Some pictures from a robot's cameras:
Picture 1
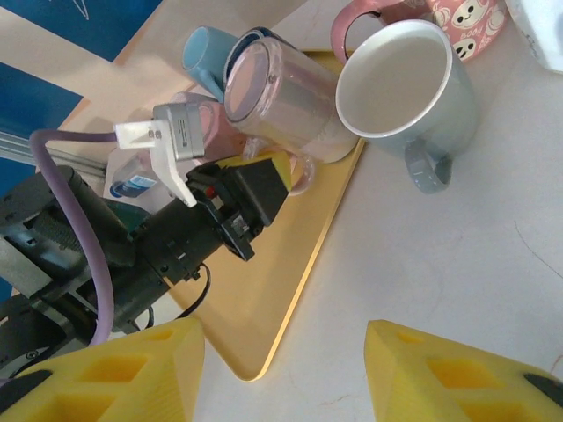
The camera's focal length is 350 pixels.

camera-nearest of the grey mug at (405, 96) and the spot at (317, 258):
the grey mug at (405, 96)
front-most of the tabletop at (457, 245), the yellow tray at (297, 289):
the tabletop
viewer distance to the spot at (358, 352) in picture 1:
307 millimetres
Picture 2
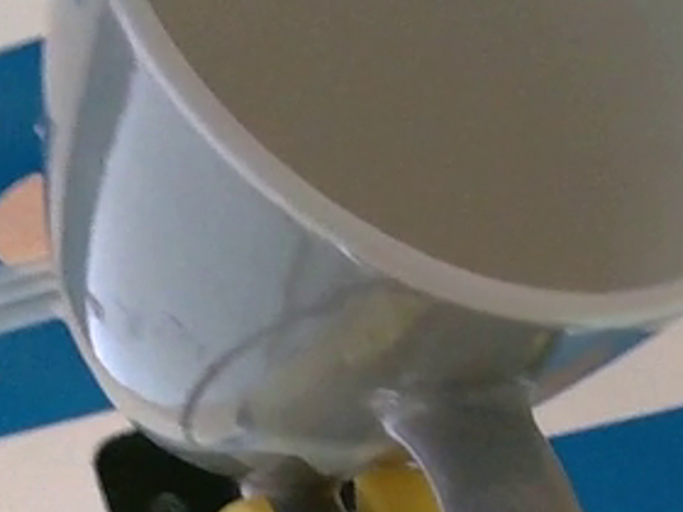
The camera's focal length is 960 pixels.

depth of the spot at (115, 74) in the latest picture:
79 millimetres
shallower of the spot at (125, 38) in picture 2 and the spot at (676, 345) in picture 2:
the spot at (125, 38) in picture 2
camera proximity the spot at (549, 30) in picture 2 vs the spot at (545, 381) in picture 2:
the spot at (545, 381) in picture 2
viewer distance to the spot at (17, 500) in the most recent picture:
829 millimetres
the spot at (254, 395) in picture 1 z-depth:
378 millimetres
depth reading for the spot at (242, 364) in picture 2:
94 millimetres
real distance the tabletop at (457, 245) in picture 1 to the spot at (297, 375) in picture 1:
200 millimetres
